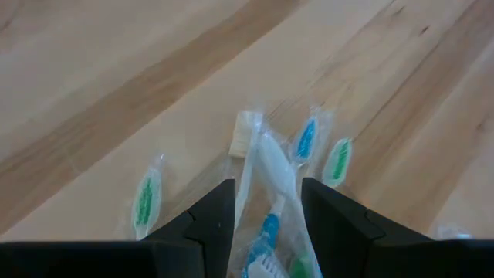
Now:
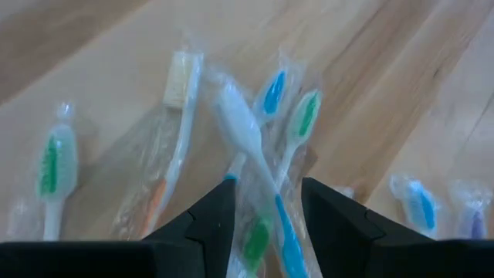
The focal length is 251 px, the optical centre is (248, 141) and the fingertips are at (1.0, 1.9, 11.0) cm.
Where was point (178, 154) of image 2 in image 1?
[240, 197]
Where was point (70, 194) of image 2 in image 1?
[154, 225]
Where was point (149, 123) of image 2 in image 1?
[217, 169]
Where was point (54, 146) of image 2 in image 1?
[149, 186]
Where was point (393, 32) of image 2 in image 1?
[431, 88]
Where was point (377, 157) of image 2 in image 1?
[421, 205]
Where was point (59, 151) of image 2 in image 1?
[152, 191]
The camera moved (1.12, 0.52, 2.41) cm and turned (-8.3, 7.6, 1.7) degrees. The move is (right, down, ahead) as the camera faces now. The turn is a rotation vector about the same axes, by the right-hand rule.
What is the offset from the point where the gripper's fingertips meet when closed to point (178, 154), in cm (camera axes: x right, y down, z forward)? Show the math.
Same point in image 1: (240, 197)
Lens distortion: small
Without the rotation = (240, 197) rotated by (8.3, -7.6, -1.7) degrees = (208, 161)
Shift in x = 208 - 178 = 30 px
Pixels from centre = 208 - 248 = -40 px
Depth = (focal length × move right - pixels from centre × move ahead) / shift = (251 × 1.12 - (-40) × 2.41) / 30 = (281.12 - (-96.4)) / 30 = 377.52 / 30 = 12.6 cm
Right of the camera = (x - centre x) × depth / focal length = (178 - 248) × 12.6 / 251 = -3.5 cm
Down from the camera = (y - centre y) × depth / focal length = (154 - 141) × 12.6 / 251 = 0.7 cm
Offset = (right, down, depth) - fingertips = (-3.5, 0.7, 12.6) - (1.0, 1.9, 11.0) = (-4.5, -1.2, 1.6) cm
Between the fingers? no
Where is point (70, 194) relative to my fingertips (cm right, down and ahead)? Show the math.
Same point in image 1: (154, 225)
Lens distortion: small
Without the rotation = (154, 225) rotated by (8.3, -7.6, -1.7) degrees = (121, 193)
Shift in x = 121 - 70 = 51 px
Pixels from centre = 121 - 248 = -127 px
Depth = (focal length × move right - pixels from centre × move ahead) / shift = (251 × 1.12 - (-127) × 2.41) / 51 = (281.12 - (-306.07)) / 51 = 587.19 / 51 = 11.5 cm
Right of the camera ≈ -8.3 cm
Down from the camera ≈ 2.5 cm
Offset = (right, down, depth) - fingertips = (-8.3, 2.5, 11.5) - (1.0, 1.9, 11.0) = (-9.3, 0.6, 0.5) cm
Between the fingers? no
